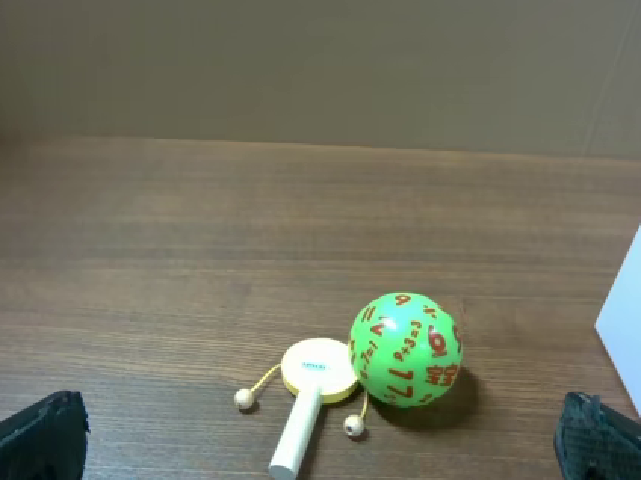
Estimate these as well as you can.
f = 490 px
| object width the green ball located at (405, 340) | 6.2 centimetres |
| measured depth of the green ball located at (405, 340) | 26.2 centimetres |
